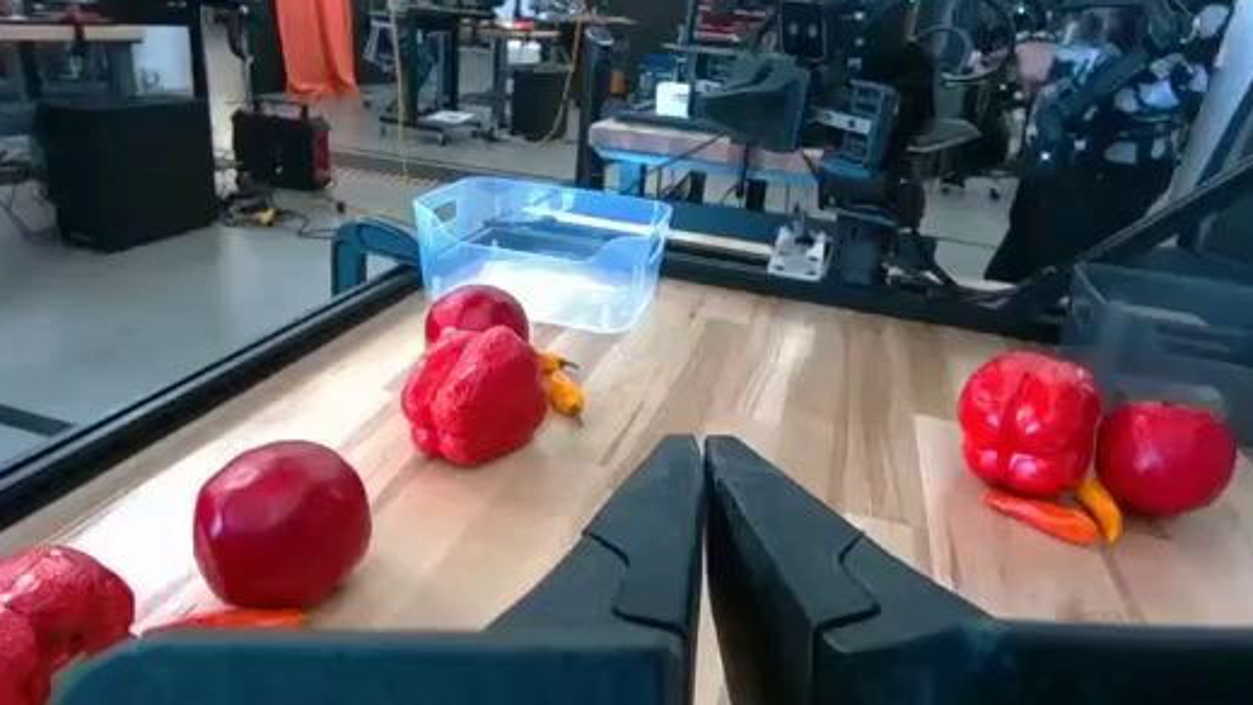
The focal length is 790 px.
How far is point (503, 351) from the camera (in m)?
0.428
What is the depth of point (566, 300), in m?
0.636
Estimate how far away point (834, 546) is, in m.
0.072
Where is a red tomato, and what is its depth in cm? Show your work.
Location: (283, 515)
Endpoints: (282, 443), (282, 607)
Span in the image = 607 - 443 = 164 px
Physical span ~ 6.4 cm
Depth = focal length * physical span / span in the image = 790 * 6.4 / 164 = 30.8 cm
